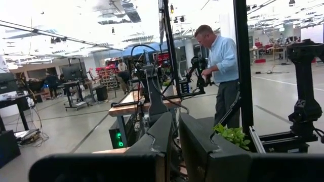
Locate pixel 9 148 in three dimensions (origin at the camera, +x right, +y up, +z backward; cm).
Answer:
(-253.1, -92.5, -267.3)

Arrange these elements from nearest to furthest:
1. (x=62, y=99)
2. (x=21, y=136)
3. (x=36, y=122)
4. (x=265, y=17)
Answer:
(x=21, y=136)
(x=36, y=122)
(x=265, y=17)
(x=62, y=99)

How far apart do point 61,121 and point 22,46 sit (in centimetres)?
248.0

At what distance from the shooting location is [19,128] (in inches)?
145.15

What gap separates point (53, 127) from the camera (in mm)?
3899

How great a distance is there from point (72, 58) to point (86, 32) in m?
0.915

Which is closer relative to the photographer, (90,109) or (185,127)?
(185,127)

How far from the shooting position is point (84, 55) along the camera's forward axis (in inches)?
204.49

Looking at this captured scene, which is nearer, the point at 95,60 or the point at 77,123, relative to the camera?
the point at 77,123

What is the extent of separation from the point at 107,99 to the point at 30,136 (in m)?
2.435

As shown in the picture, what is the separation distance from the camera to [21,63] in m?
4.700

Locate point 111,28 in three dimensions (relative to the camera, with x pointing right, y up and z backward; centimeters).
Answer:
(-155.0, 192.0, -486.7)

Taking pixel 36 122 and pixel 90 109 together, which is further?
pixel 90 109

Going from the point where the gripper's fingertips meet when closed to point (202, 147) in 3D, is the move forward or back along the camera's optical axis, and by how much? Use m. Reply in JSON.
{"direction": "back", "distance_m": 0.045}

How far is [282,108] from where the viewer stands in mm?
2927

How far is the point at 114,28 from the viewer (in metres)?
4.878

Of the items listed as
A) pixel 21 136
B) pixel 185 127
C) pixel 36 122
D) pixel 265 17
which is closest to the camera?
pixel 185 127

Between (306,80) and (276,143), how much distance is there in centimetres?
28.2

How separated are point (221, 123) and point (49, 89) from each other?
595.9cm

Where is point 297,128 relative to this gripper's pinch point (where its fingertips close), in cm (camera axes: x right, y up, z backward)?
(56.6, -13.5, -58.5)

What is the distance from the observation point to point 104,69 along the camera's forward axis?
523.0 cm

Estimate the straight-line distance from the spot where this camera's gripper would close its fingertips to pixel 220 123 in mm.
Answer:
537

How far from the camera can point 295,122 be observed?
70.4 cm

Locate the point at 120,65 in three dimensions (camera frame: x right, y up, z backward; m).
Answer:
(-1.354, 0.860, -5.241)

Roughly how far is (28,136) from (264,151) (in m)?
4.200

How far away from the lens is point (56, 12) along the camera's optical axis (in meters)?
3.960

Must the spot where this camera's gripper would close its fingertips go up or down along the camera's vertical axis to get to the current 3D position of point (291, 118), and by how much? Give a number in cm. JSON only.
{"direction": "down", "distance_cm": 9.7}
